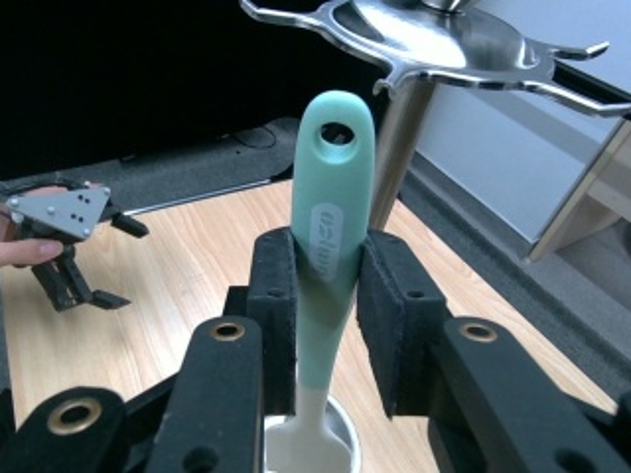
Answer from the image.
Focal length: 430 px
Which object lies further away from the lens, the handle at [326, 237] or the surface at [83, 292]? surface at [83, 292]
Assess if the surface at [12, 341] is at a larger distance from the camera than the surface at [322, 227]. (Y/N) Y
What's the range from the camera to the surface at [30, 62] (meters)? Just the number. 1.244
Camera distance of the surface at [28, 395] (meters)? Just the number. 0.408
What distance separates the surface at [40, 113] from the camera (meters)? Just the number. 1.353
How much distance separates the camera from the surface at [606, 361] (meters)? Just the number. 1.349
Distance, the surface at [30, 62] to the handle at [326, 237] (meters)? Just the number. 1.535
